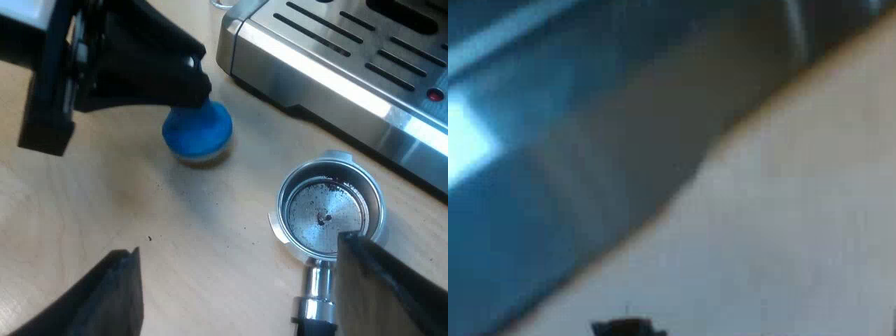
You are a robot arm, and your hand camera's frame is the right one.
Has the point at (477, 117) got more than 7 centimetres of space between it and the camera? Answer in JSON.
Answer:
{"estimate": true}
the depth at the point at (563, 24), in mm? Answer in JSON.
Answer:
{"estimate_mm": 170}
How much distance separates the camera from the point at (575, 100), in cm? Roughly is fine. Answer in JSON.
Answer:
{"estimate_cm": 17}
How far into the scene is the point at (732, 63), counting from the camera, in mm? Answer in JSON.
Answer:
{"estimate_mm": 189}
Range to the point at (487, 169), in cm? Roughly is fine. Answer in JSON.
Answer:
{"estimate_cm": 16}
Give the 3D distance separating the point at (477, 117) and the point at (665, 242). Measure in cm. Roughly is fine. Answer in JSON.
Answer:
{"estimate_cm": 6}
